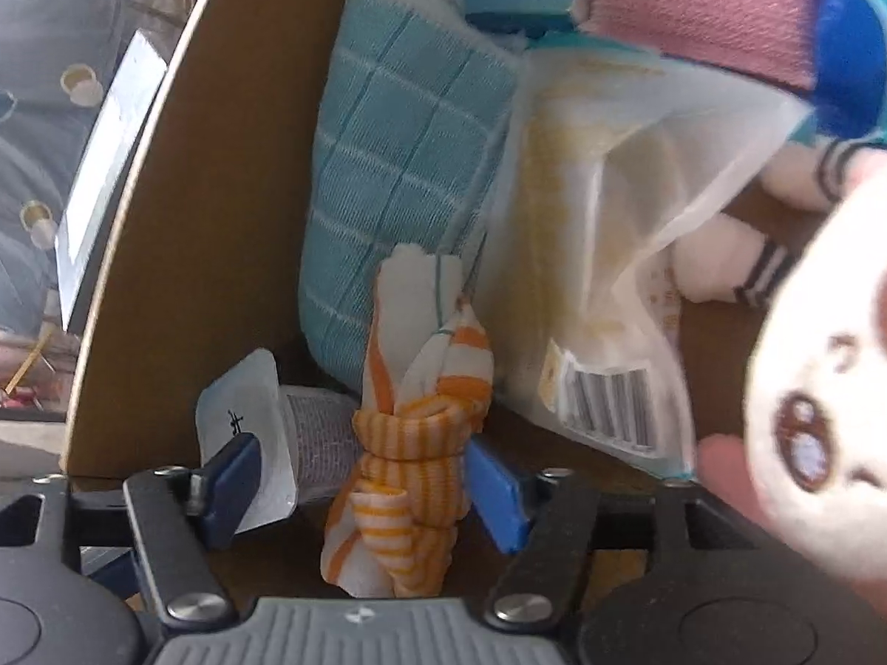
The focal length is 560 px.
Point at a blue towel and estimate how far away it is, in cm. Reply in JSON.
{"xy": [416, 103], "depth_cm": 16.8}
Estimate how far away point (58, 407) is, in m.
2.074
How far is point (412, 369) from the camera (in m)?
0.141
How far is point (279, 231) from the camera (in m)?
0.195
